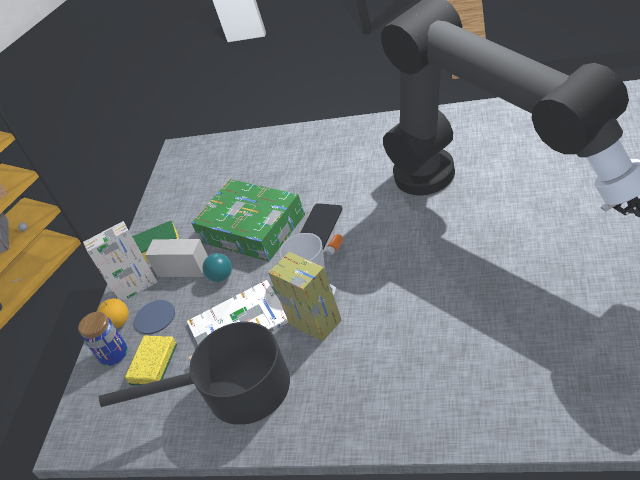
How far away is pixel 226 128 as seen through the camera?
10.896 ft

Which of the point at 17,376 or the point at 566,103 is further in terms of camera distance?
the point at 17,376

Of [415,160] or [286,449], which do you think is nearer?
[286,449]

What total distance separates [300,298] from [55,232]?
188.6 cm

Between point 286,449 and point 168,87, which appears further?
point 168,87

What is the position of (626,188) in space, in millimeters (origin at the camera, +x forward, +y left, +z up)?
(1294, -508, 85)

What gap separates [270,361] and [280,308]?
13.0cm

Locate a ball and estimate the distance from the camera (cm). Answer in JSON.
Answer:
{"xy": [217, 267], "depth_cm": 167.8}

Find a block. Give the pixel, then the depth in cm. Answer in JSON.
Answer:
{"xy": [176, 257], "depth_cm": 171.8}

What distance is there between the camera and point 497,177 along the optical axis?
175.1cm

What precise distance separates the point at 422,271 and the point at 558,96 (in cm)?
49.2

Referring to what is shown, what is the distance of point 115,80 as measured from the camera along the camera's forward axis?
385.4cm

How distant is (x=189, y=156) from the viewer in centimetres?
209.4

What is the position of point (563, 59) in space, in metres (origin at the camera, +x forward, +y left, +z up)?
(3.103, -0.968, 0.718)

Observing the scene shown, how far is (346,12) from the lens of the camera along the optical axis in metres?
3.790

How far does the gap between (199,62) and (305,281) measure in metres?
2.584

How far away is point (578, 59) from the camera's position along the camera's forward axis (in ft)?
10.104

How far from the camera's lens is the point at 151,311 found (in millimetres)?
1703

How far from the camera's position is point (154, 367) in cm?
155.5
